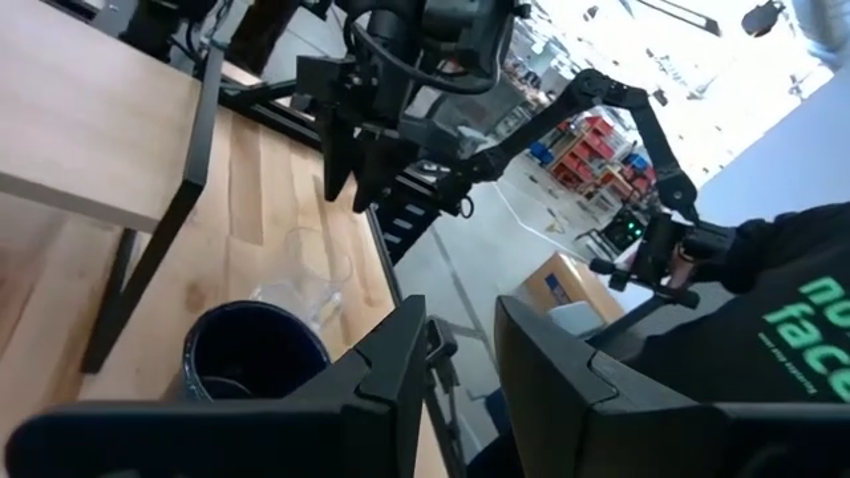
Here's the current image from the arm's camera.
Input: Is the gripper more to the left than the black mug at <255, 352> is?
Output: no
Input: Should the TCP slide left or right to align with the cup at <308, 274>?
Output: left
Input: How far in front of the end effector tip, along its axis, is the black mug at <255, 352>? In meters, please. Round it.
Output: 0.19 meters
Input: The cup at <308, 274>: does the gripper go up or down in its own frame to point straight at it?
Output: down
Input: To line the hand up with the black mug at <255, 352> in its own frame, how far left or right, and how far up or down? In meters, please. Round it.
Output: 0.15 meters to the left, then 0.14 meters down
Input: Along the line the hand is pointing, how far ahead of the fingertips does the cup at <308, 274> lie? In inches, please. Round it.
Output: 15 inches
